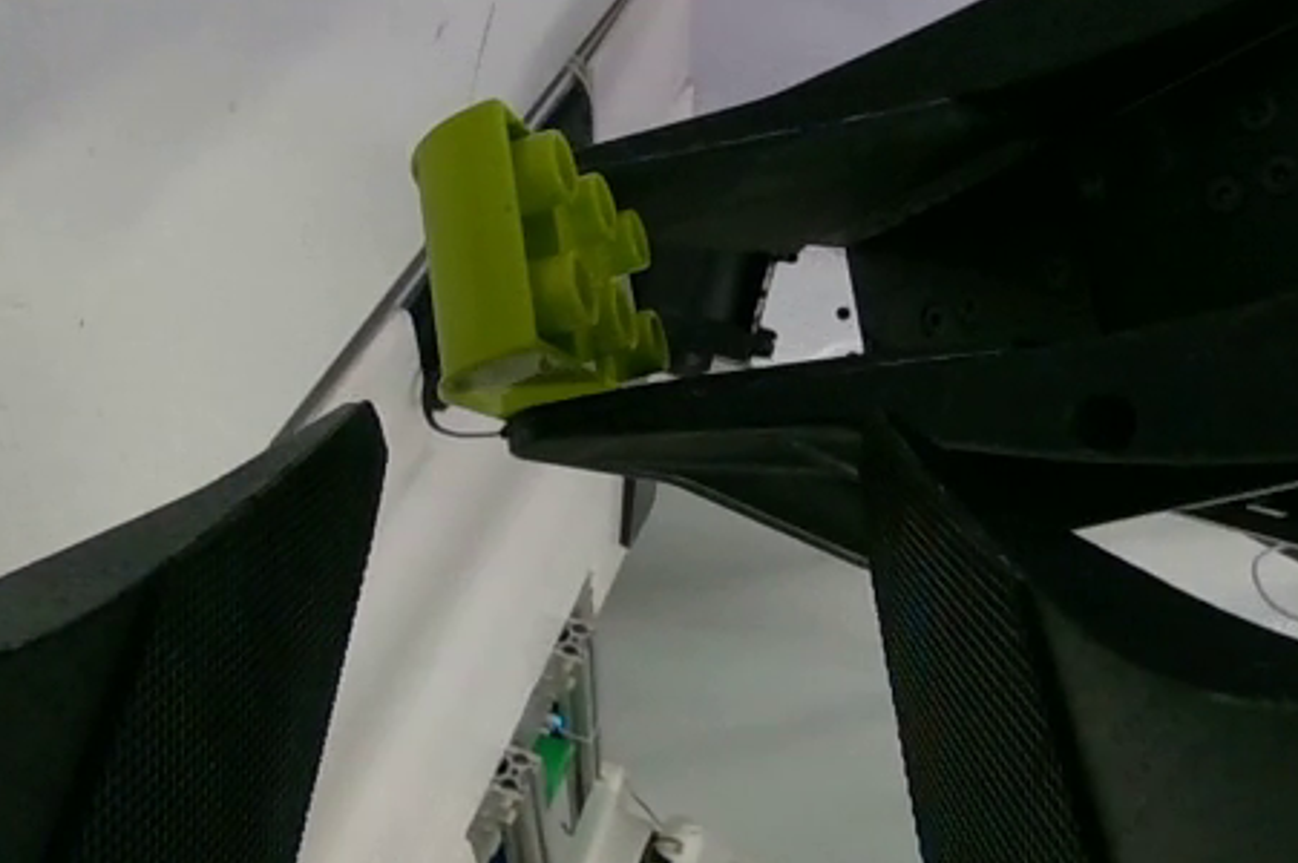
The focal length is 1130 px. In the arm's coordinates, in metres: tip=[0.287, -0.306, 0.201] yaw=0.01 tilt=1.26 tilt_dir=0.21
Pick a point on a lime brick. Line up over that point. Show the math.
Lime brick: at (533, 254)
Going straight down, the gripper lands at: (572, 409)
Offset right in the image ≈ 0.009 m, ignoring height (the point only appears left of the landing spot because of the viewpoint)
Offset up in the image ≈ 0.017 m
Image right, in the arm's axes = (cos(yaw), sin(yaw)) = (cos(0.01), sin(0.01)) = (1.000, 0.010)
Image up, in the arm's axes = (-sin(yaw), cos(yaw)) = (-0.010, 1.000)
Move = offset right × image right + offset up × image up = 0.009 × (1.000, 0.010) + 0.017 × (-0.010, 1.000) = (0.009, 0.017) m
Target = tip + move = (0.287, -0.306) + (0.009, 0.017) = (0.296, -0.289) m
Distance to move = √(0.009² + 0.017²) = 0.019 m
Already lined up (within 0.02 m)? 0.019 < 0.02, so yes
